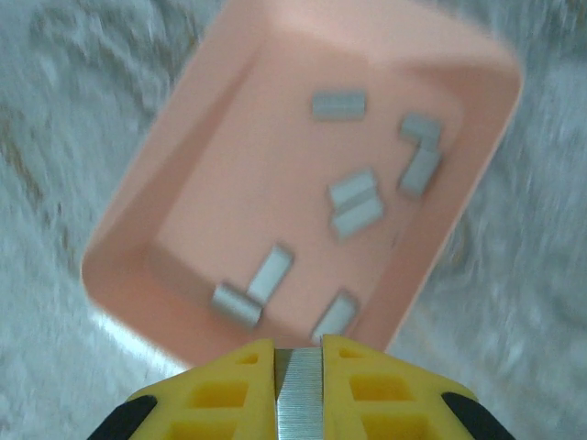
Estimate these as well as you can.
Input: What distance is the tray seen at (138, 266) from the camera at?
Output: 18.8 centimeters
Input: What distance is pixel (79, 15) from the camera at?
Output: 20.9 centimeters
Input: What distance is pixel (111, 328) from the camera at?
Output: 19.4 centimeters
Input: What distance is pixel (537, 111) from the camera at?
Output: 18.6 centimeters
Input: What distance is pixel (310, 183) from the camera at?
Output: 19.0 centimeters
